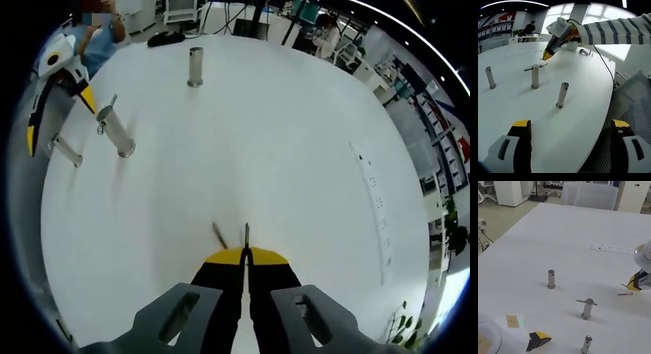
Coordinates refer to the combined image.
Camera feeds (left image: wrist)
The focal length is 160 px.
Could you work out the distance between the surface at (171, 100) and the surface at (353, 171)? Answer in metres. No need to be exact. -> 0.31 meters.
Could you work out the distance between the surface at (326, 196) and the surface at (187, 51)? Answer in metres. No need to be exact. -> 0.41 meters.
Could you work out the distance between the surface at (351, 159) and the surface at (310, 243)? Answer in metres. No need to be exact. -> 0.17 meters.
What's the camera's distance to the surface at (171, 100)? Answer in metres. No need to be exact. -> 0.19 meters.
